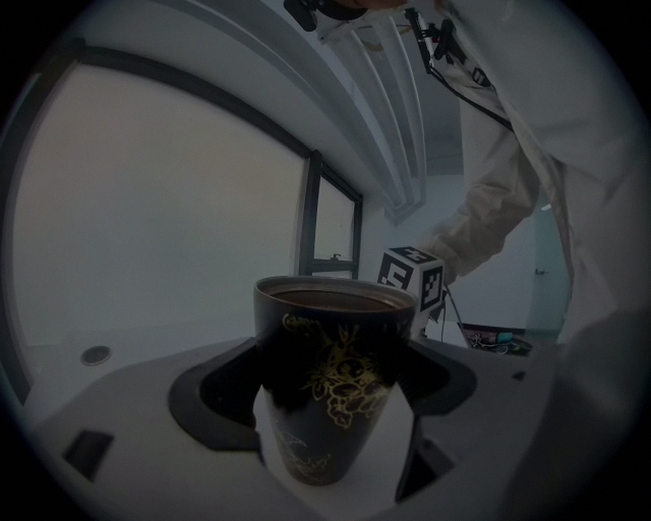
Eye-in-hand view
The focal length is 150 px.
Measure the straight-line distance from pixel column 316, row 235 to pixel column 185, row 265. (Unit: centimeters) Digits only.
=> 90.5
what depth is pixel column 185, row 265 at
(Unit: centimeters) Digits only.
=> 52.2
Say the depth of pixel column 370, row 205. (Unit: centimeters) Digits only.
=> 178.4
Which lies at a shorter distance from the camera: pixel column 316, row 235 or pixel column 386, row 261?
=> pixel column 386, row 261
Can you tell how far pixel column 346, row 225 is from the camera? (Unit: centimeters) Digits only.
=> 166.7
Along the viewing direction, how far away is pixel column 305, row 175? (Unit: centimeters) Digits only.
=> 106.9
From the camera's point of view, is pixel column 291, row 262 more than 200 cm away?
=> no
